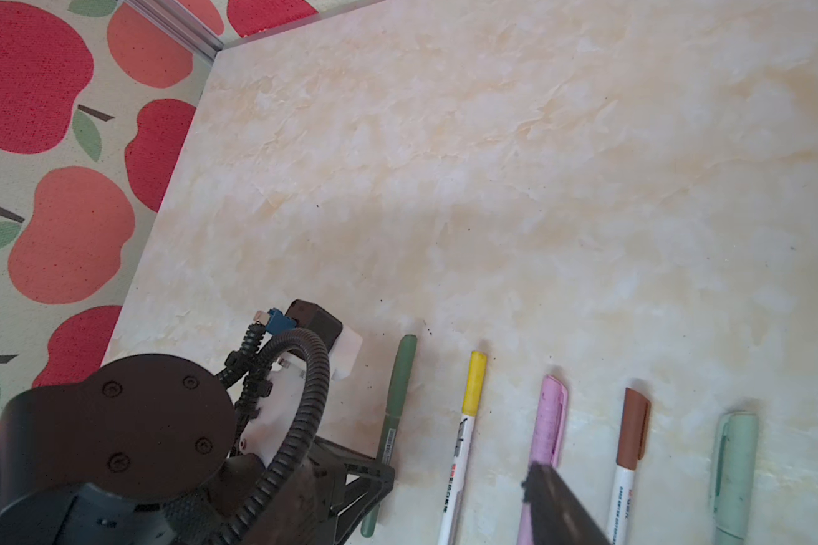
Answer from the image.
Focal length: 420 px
The cap located at (636, 406) is at a depth of 25.1cm.
To be in line with the pen located at (445, 541), the fingertips should slide 1.9cm to the right.
Measured left/right from the fingertips, the cap located at (636, 406) sits 13.2cm to the right.
